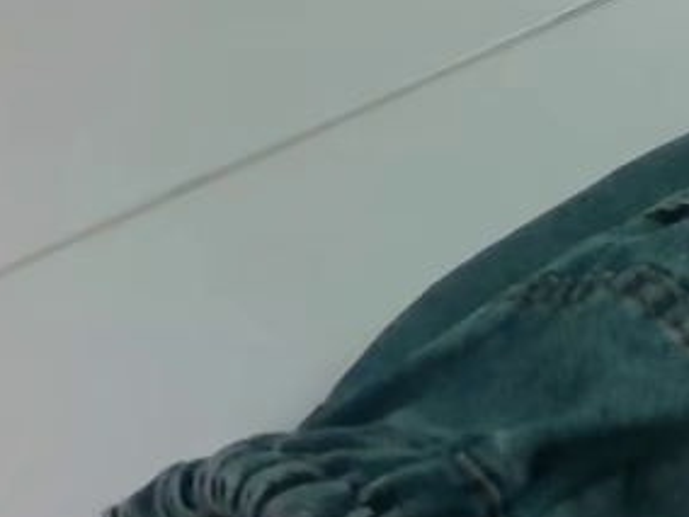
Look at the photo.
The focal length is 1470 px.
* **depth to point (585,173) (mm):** 400
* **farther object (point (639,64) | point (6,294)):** point (639,64)
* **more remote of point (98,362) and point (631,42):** point (631,42)
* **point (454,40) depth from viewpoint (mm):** 474
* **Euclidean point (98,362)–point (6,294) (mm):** 43
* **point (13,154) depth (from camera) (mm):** 448
